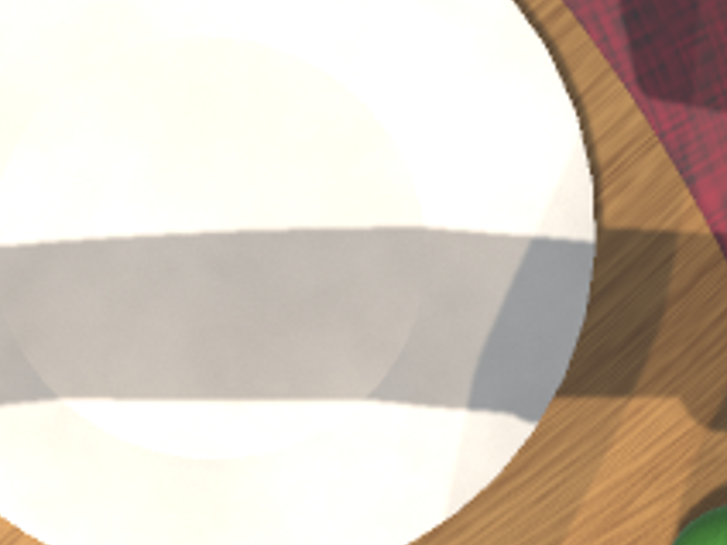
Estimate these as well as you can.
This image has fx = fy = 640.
[request] How far does the plate @ <221, 221> lie from the point of view of this shot, in centimetres?
[reply] 19
[request] How far does pixel <447, 478> lie from the point of view of this shot, in centimetres?
[reply] 22
[request] How far does pixel <660, 310> lie from the point of view of this shot, in centimetres?
[reply] 23
[request] How far does pixel <204, 539> lie from the point of view of this shot, in centimetres?
[reply] 22
[request] How far does pixel <42, 378> lie from the point of view of this shot, in centimetres?
[reply] 20
[request] How far does pixel <265, 402> lie from the point of view of this shot, in centimetres?
[reply] 21
[request] Please tell me the depth of pixel <492, 245> as seen from the camera. Measure in centimetres.
[reply] 20
